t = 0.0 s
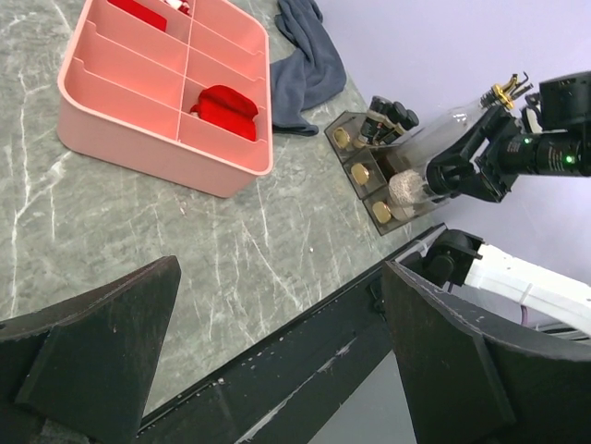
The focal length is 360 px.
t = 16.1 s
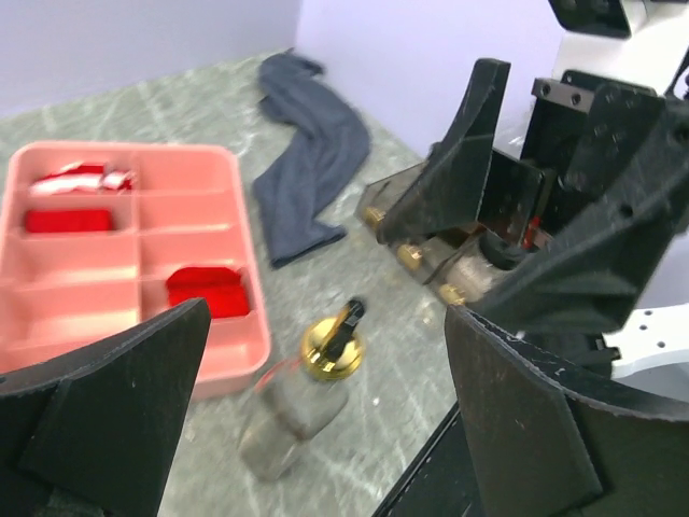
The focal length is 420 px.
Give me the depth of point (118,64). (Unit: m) 0.659 m
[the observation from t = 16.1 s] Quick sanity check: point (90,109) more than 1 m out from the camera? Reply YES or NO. NO
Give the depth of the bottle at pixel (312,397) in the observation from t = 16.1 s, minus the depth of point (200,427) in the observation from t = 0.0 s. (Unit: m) -0.092 m
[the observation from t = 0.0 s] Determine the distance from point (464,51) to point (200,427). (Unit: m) 0.832 m
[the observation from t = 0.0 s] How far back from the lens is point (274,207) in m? 0.545 m
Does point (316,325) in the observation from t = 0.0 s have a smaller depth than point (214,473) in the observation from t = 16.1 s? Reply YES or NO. NO
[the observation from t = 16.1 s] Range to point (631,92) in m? 0.175 m
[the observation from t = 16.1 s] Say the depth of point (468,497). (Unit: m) 0.457 m
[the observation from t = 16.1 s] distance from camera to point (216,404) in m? 0.442 m
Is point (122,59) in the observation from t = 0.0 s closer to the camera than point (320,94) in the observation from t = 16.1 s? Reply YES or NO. YES
